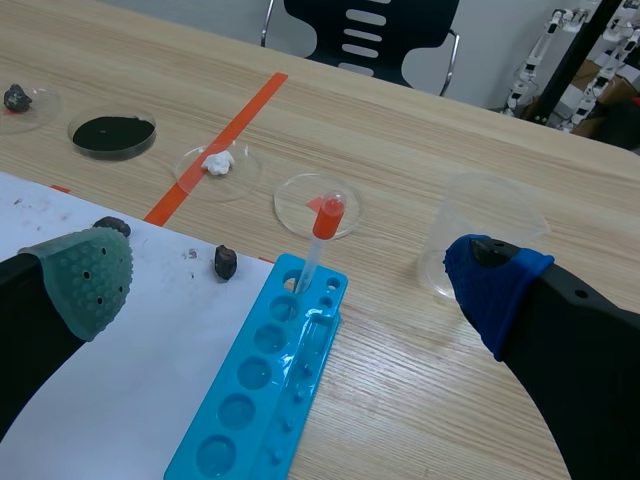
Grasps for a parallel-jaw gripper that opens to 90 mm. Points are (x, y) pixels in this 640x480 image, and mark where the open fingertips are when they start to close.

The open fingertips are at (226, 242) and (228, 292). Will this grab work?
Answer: Yes

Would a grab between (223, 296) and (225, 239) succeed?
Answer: Yes

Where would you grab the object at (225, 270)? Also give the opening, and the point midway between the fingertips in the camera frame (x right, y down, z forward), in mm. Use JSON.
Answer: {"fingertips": [[203, 266], [248, 266]], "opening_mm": 38, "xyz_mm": [-86, 24, 338]}

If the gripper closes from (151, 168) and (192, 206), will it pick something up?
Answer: No

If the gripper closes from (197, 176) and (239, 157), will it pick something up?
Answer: Yes

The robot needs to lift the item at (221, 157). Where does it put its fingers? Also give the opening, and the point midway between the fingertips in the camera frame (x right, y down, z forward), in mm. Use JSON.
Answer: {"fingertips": [[191, 168], [244, 165]], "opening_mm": 55, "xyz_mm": [-116, -76, 418]}

